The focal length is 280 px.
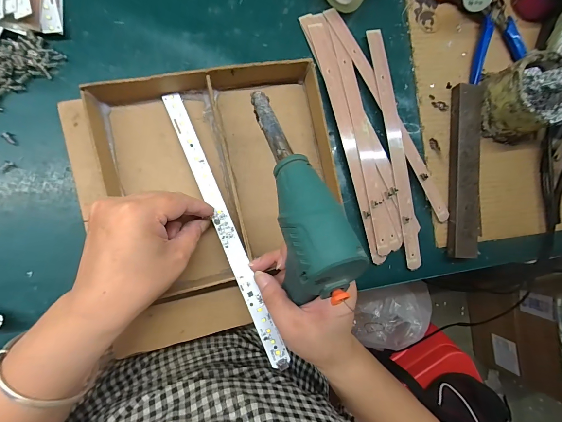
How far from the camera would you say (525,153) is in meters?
0.359

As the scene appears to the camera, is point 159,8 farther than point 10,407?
Yes

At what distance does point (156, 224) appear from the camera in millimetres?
202

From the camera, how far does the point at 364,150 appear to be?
32.1 cm

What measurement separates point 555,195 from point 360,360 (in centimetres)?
32.8

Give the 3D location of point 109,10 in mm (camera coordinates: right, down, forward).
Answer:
(-176, -204, 299)

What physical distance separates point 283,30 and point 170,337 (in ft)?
1.163

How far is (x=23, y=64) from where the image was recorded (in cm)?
27.6

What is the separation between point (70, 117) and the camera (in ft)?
0.926

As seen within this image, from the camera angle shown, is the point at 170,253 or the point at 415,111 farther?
the point at 415,111

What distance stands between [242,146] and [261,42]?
0.124 m

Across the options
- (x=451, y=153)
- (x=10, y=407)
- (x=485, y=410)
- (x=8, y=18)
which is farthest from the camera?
(x=485, y=410)

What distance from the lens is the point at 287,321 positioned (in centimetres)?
22.5

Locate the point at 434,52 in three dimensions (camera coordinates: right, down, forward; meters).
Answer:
(0.192, -0.197, 0.356)

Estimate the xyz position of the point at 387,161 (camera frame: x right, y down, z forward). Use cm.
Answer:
(12.4, -5.7, 32.5)

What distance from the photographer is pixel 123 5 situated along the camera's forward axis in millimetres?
302

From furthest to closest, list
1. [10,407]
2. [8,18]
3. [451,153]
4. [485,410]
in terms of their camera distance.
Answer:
[485,410] → [451,153] → [8,18] → [10,407]

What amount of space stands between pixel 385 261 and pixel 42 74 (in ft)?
1.332

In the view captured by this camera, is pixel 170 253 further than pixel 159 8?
No

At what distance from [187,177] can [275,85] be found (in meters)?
0.143

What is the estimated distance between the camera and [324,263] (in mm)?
156

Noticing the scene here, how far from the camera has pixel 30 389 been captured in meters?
0.187

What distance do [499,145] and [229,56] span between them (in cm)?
34.9
